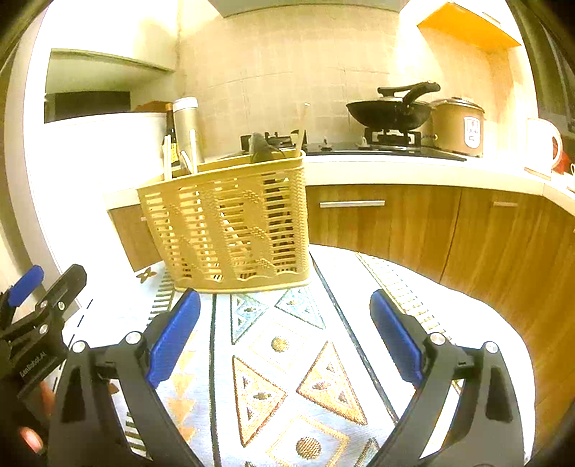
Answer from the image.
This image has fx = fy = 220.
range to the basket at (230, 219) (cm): 21.3
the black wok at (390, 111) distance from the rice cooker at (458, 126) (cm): 38.5
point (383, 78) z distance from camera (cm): 76.3
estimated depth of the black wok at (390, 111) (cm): 53.9
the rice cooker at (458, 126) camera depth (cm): 60.2
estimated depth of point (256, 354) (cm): 17.9
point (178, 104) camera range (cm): 46.1
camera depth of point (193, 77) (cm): 82.2
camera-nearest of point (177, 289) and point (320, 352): point (320, 352)
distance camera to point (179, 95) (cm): 85.6
